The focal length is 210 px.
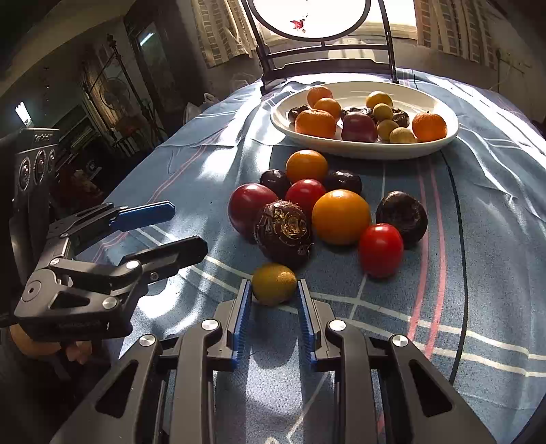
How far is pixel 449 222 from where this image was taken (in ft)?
0.400

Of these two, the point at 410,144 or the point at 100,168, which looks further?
the point at 100,168

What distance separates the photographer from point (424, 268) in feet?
0.357

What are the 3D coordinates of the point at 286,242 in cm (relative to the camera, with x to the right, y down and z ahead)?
(0.7, 0.6, 12.3)

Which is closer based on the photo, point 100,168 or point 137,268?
point 137,268

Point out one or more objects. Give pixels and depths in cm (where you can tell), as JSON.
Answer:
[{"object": "white plate", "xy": [450, 131]}, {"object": "small yellow fruit", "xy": [273, 283], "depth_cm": 11.5}]

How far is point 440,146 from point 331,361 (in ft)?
0.662

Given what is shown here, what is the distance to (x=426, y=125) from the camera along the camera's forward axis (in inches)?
6.20

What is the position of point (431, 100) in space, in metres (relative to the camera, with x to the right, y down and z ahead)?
(0.238, -0.199, 0.201)

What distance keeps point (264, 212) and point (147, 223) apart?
4.33 inches

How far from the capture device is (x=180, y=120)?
5.060 ft

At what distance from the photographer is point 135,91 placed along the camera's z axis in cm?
138.4

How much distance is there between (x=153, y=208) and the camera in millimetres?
160

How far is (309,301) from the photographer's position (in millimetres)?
98

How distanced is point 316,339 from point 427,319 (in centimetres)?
7.3

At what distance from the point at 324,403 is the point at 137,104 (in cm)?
250.4

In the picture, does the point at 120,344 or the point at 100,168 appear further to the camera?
the point at 100,168

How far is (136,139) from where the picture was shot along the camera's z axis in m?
2.102
